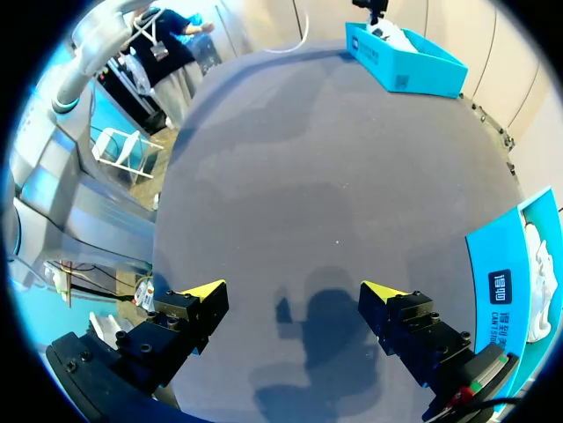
From the lens, point x=167, y=196 is about 37.7 cm away.
From point x=281, y=77 to point x=219, y=85 it is 25.9 cm.
The straight-line distance between point x=227, y=272 and point x=286, y=341 is 14.8 cm.
